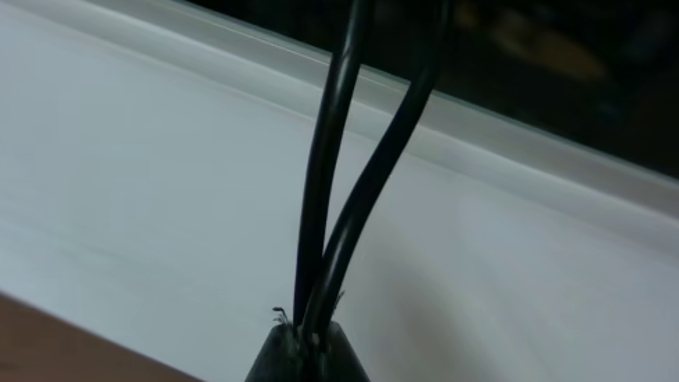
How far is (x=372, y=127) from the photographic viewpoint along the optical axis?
314 millimetres

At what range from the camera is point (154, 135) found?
0.33 metres

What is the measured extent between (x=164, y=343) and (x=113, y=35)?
1.050ft

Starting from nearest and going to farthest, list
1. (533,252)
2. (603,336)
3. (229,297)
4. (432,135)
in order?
(432,135), (533,252), (603,336), (229,297)

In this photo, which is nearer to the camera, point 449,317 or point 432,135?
point 432,135

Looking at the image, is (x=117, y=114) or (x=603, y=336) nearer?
(x=117, y=114)

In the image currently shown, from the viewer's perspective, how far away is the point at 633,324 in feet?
1.11

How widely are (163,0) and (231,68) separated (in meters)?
0.08

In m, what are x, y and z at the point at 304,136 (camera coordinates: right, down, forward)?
(-0.024, -0.037, 0.309)

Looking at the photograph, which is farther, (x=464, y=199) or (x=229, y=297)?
(x=229, y=297)

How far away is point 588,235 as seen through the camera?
31.1 cm

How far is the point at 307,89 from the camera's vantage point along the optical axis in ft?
0.98

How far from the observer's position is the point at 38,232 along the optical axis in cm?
41.4

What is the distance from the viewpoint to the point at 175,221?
1.214ft

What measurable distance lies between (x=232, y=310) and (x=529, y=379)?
26.3 centimetres

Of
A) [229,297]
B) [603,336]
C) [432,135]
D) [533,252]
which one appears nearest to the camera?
[432,135]

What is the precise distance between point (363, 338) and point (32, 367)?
35.0cm

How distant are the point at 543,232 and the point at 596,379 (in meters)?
0.15

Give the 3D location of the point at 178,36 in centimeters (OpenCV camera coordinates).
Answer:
(-11.0, -10.5, 30.0)

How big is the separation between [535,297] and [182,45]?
0.31 metres

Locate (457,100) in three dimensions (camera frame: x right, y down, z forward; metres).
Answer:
(0.083, -0.064, 0.330)

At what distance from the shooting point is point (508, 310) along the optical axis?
1.154 feet

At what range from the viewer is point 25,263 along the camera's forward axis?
17.46 inches
